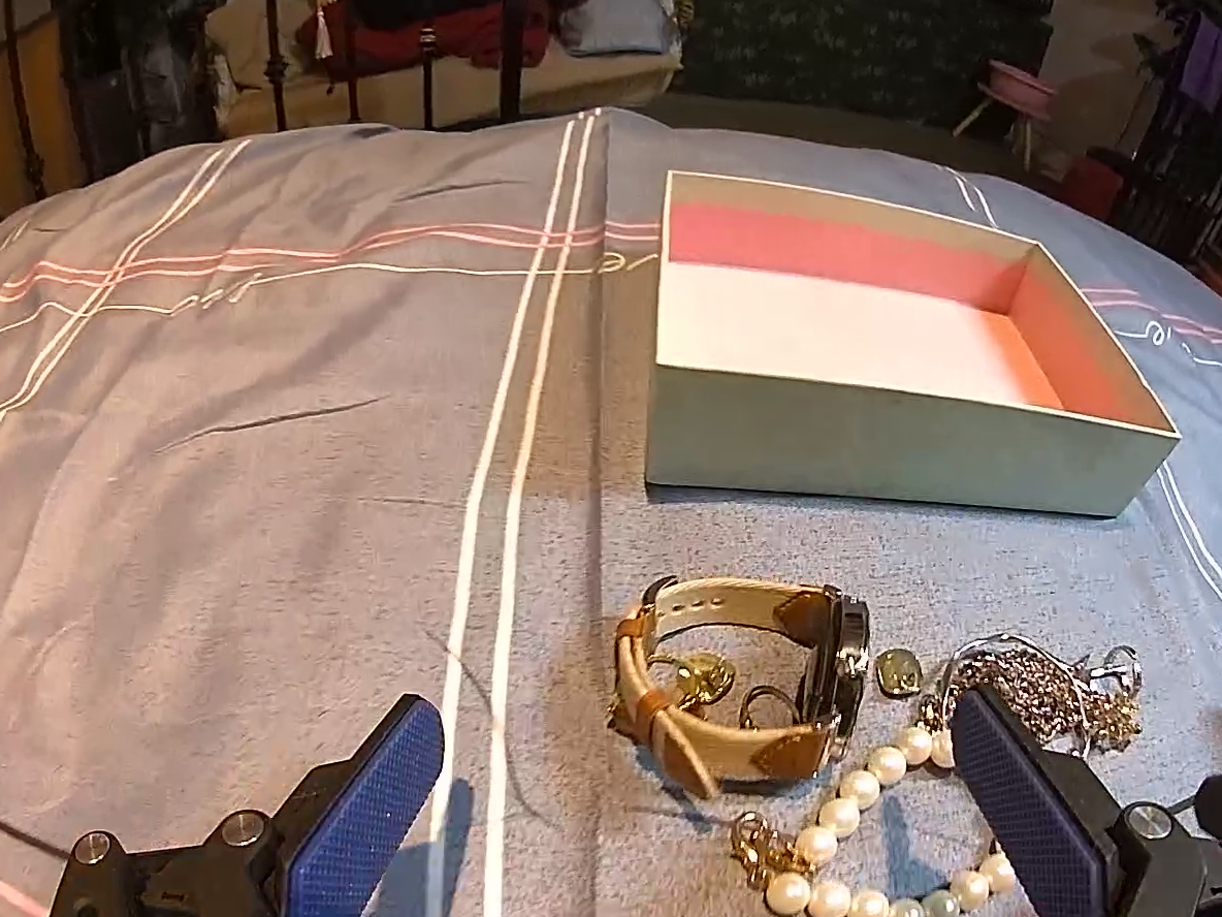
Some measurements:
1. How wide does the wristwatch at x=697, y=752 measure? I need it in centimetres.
About 5.5 cm across.
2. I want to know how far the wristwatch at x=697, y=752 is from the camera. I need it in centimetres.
About 13.0 cm from the camera.
